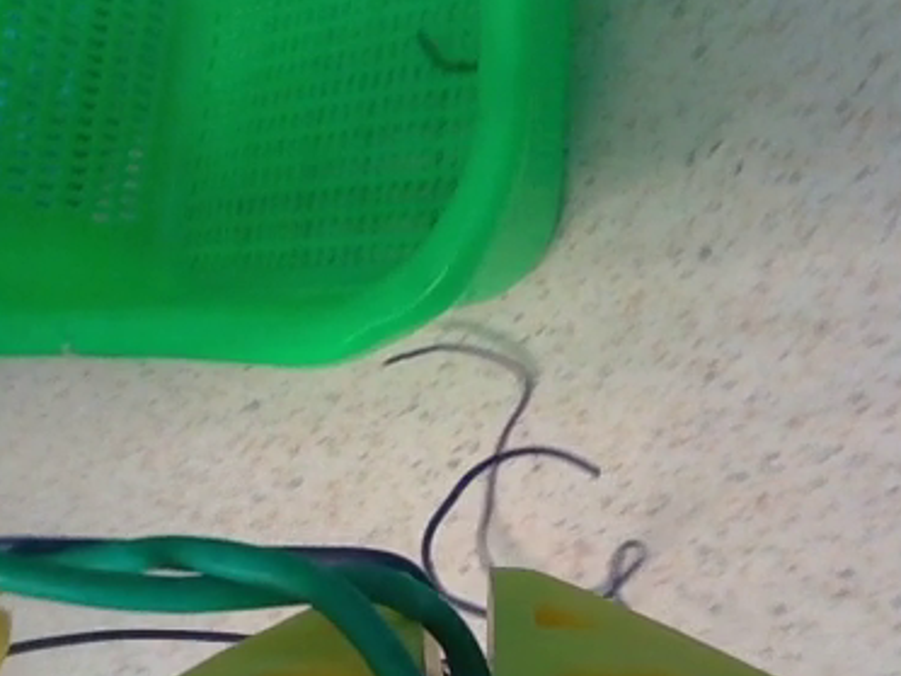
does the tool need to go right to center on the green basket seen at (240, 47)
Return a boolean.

false

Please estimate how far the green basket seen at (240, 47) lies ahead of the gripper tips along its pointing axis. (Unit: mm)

352

